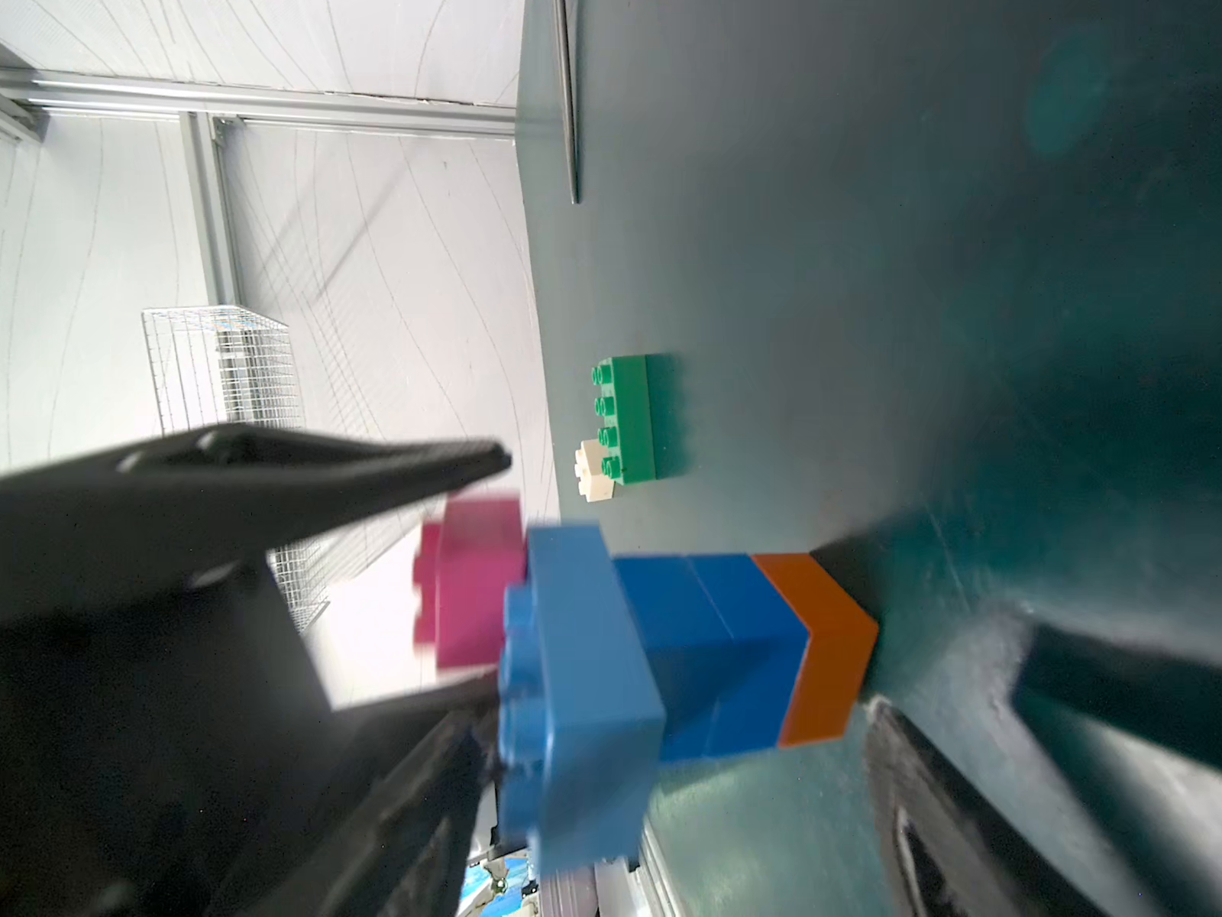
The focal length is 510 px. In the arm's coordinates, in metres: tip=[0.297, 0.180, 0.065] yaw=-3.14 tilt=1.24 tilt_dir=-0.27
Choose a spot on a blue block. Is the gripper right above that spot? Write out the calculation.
Blue block: at (583, 717)
Spot straight below the gripper: (910, 679)
Gap right in the picture: about 0.006 m, after correcting for the viewing angle (in raw pixels, the point is left of the landing spot)
Gap up in the picture: about 0.014 m, after correcting for the viewing angle (in raw pixels, the point is below the landing spot)
Picture right, in the arm's axes = (cos(yaw), sin(yaw)) = (cos(-3.14), sin(-3.14)) = (-1.000, -0.002)
Picture up, in the arm's axes = (-sin(yaw), cos(yaw)) = (0.002, -1.000)
Move = gap right * picture right + gap up * picture up = 0.006 * (-1.000, -0.002) + 0.014 * (0.002, -1.000) = (-0.006, -0.014) m
Goal = tip + move = (0.297, 0.180) + (-0.006, -0.014) = (0.291, 0.166) m
Length of the move = sqrt((-0.006)^2 + (-0.014)^2) = 0.015 m
Lined up (within 0.02 m)? 0.015 < 0.02, so yes
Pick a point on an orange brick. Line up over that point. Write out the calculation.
Orange brick: at (843, 632)
Spot straight below the gripper: (910, 679)
Gap right in the picture: about -0.009 m
Gap up in the picture: about 0.008 m
Picture right, in the arm's axes = (cos(yaw), sin(yaw)) = (cos(-3.14), sin(-3.14)) = (-1.000, -0.002)
Picture up, in the arm's axes = (-sin(yaw), cos(yaw)) = (0.002, -1.000)
Move = gap right * picture right + gap up * picture up = -0.009 * (-1.000, -0.002) + 0.008 * (0.002, -1.000) = (0.009, -0.008) m
Goal = tip + move = (0.297, 0.180) + (0.009, -0.008) = (0.306, 0.172) m
Length of the move = sqrt(0.009^2 + (-0.008)^2) = 0.012 m
Already lined up (within 0.02 m)? 0.012 < 0.02, so yes
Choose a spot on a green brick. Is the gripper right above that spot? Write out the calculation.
Green brick: at (619, 374)
Spot straight below the gripper: (910, 679)
Gap right in the picture: about -0.187 m
Gap up in the picture: about 0.051 m
Picture right, in the arm's axes = (cos(yaw), sin(yaw)) = (cos(-3.14), sin(-3.14)) = (-1.000, -0.002)
Picture up, in the arm's axes = (-sin(yaw), cos(yaw)) = (0.002, -1.000)
Move = gap right * picture right + gap up * picture up = -0.187 * (-1.000, -0.002) + 0.051 * (0.002, -1.000) = (0.187, -0.051) m
Goal = tip + move = (0.297, 0.180) + (0.187, -0.051) = (0.484, 0.129) m
Length of the move = sqrt(0.187^2 + (-0.051)^2) = 0.194 m
Lined up (within 0.02 m)? 0.194 >= 0.02, so no
